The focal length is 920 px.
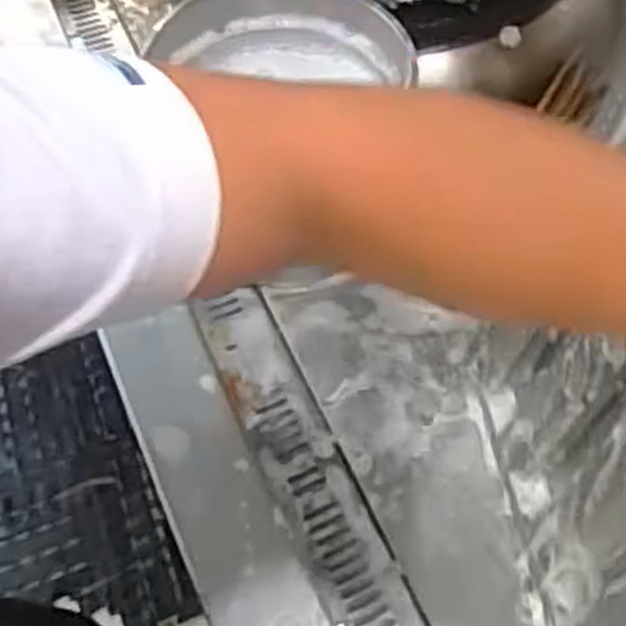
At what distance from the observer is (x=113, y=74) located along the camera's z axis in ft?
1.023

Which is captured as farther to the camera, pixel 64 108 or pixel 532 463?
pixel 532 463

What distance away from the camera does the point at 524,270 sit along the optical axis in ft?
1.123

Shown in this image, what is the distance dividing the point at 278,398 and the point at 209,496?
0.405 feet

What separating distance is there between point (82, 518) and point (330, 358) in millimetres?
753

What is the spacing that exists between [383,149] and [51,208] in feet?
0.390

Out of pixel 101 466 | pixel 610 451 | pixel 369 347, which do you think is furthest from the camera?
pixel 101 466

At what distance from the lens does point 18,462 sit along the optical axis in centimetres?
152.5

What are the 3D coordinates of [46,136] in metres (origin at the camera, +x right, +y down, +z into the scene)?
(-0.082, -0.055, 0.289)

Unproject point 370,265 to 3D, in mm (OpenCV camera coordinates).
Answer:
(23, -19, 355)

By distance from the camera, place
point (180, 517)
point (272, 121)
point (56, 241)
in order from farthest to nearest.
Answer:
point (180, 517), point (272, 121), point (56, 241)

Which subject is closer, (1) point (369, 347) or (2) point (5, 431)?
(1) point (369, 347)

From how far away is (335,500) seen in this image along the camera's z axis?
0.796m

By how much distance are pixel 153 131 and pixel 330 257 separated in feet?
0.286

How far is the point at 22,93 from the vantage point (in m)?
0.293

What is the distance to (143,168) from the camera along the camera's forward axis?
0.299 meters

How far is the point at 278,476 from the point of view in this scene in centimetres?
80.7

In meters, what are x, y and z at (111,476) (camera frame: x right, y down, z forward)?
(-0.307, 0.247, 1.514)

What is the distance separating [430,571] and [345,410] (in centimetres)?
15.3

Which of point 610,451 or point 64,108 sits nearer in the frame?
point 64,108

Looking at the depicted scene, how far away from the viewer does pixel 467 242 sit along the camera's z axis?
34.2 centimetres

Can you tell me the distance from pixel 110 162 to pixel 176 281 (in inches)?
1.77

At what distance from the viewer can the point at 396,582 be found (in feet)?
2.519
